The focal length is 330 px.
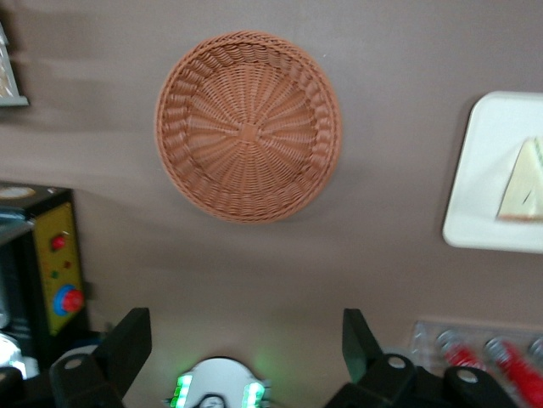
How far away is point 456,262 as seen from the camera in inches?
24.41

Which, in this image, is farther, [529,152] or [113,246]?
[113,246]

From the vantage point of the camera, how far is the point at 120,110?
22.26 inches

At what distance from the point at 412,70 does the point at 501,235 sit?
0.34m

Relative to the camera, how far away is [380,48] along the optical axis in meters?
0.51

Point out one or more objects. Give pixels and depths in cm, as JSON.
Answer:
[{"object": "tray", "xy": [491, 169], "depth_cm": 55.6}]

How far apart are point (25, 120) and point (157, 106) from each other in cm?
27.3

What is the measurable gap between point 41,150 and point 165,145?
0.849 feet

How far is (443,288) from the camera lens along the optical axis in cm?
64.1

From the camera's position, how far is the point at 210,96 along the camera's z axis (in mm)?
536

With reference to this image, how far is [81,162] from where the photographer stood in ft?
1.97

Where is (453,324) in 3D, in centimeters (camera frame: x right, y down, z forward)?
(36.6, 23.6, 66.7)

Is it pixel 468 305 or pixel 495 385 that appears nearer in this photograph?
pixel 495 385

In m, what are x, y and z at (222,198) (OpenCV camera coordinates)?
(-0.090, -0.017, 0.578)

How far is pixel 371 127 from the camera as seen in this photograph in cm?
54.8

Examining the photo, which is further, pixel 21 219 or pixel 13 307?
pixel 13 307

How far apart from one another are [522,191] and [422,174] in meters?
0.17

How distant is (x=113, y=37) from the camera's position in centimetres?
52.8
